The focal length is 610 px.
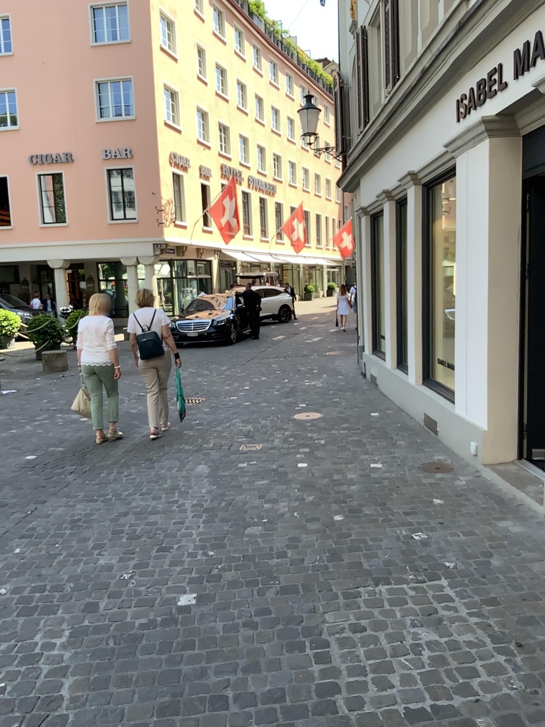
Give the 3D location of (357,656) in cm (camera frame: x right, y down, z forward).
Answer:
(35, 123, 255)

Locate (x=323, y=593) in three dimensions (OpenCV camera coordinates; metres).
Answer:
(0.25, 1.17, 3.07)

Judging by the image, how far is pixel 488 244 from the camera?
15.1 ft

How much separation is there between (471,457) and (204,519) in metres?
2.27

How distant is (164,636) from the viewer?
280 cm

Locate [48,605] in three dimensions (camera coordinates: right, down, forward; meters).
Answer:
(-1.16, 1.26, 3.14)

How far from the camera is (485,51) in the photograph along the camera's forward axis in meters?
4.28

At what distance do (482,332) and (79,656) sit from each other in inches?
140

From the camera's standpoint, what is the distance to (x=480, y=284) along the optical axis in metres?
4.75

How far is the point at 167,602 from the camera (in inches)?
122

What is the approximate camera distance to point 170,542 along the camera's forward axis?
3805 millimetres

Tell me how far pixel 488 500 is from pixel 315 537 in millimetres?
1272

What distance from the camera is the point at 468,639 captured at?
2613 millimetres

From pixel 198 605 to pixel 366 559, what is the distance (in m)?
0.97

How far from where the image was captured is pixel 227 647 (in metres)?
2.67

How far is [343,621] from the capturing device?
280 cm

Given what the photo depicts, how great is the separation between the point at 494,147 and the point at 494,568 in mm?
2960
